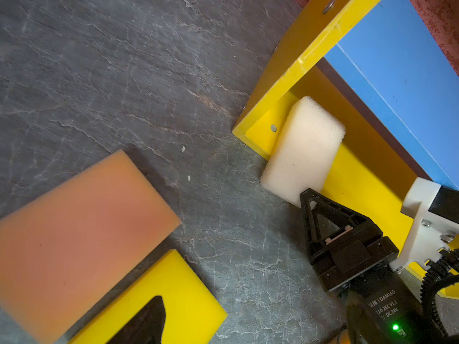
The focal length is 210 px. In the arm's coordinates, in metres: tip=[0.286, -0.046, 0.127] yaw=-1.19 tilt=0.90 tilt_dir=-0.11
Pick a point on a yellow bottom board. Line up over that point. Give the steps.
Yellow bottom board: pixel (195, 315)
Spot straight below the gripper: (193, 284)
Gap right in the picture: about 0.004 m
Gap up in the picture: about -0.021 m
Picture right, in the arm's axes = (cos(yaw), sin(yaw)) = (cos(-1.19), sin(-1.19)) = (0.372, -0.928)
Picture up, in the arm's axes = (-sin(yaw), cos(yaw)) = (0.928, 0.372)
Move = gap right * picture right + gap up * picture up = 0.004 * (0.372, -0.928) + (-0.021) * (0.928, 0.372) = (-0.018, -0.012) m
New position = tip + move = (0.286, -0.046) + (-0.018, -0.012) = (0.268, -0.058) m
Length of the move = sqrt((-0.018)^2 + (-0.012)^2) = 0.022 m
Lined up before the move (within 0.02 m)? 0.022 >= 0.02, so no
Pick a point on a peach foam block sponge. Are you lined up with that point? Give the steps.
Peach foam block sponge: pixel (49, 259)
Spot straight below the gripper: (193, 284)
Gap right in the picture: about -0.091 m
Gap up in the picture: about 0.020 m
Picture right, in the arm's axes = (cos(yaw), sin(yaw)) = (cos(-1.19), sin(-1.19)) = (0.372, -0.928)
Picture up, in the arm's axes = (-sin(yaw), cos(yaw)) = (0.928, 0.372)
Move = gap right * picture right + gap up * picture up = -0.091 * (0.372, -0.928) + 0.020 * (0.928, 0.372) = (-0.015, 0.092) m
New position = tip + move = (0.286, -0.046) + (-0.015, 0.092) = (0.271, 0.046) m
Length of the move = sqrt((-0.015)^2 + 0.092^2) = 0.093 m
Lined up (within 0.02 m)? 0.093 >= 0.02, so no
